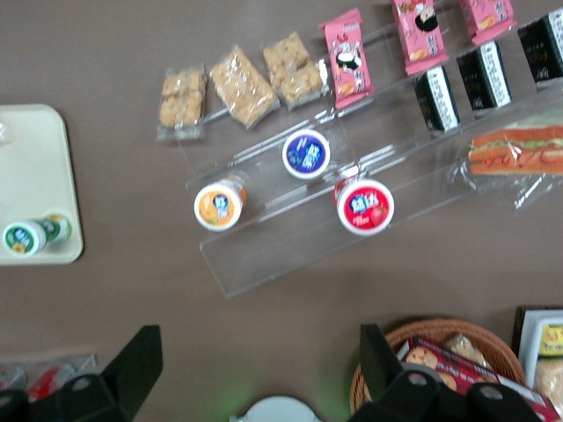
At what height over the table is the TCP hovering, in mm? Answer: 420
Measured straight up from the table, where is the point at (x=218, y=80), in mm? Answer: 24
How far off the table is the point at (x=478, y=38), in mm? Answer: 59
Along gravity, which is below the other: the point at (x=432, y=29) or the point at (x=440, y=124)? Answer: point at (x=432, y=29)
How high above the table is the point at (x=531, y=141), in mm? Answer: 220
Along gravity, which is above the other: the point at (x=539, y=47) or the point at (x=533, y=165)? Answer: point at (x=533, y=165)
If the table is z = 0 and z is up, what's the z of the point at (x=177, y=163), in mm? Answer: 0
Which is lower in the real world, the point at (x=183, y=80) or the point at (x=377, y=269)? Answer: point at (x=377, y=269)
